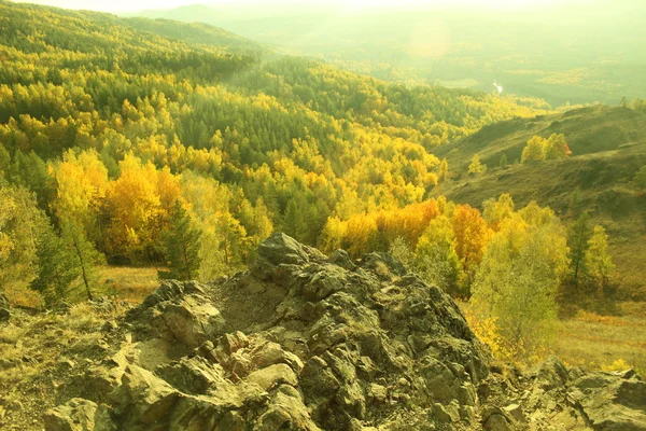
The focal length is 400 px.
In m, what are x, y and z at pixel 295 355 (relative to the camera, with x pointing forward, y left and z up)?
(16.98, 1.17, -5.94)

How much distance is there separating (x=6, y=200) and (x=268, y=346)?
4398cm

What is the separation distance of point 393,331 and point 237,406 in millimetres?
10201

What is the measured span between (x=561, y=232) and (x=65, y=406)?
82.5m

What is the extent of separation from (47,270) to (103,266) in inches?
1011

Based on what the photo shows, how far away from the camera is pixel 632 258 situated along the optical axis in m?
79.4

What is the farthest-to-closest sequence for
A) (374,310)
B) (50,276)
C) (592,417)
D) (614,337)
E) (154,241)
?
(154,241) → (614,337) → (50,276) → (374,310) → (592,417)

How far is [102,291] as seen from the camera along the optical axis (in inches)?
1566

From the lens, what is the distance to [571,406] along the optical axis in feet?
60.1

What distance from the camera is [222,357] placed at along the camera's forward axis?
651 inches

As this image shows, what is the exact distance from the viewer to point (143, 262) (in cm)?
6719

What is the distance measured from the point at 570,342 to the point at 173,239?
4988 centimetres

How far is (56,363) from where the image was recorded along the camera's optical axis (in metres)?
17.6

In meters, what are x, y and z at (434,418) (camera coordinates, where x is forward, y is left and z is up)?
(15.80, -4.42, -8.04)

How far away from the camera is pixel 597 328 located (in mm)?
57938

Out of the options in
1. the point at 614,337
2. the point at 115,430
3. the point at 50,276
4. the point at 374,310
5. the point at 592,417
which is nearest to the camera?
the point at 115,430

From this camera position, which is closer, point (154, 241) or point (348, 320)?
point (348, 320)

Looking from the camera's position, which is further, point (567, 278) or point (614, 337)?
point (567, 278)

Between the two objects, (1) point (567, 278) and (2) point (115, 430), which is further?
(1) point (567, 278)

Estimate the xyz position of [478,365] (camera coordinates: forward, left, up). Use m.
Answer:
(20.31, -7.92, -7.65)

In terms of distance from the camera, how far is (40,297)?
4178cm

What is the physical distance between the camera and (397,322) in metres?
21.4

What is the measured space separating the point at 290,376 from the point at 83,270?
3216 centimetres
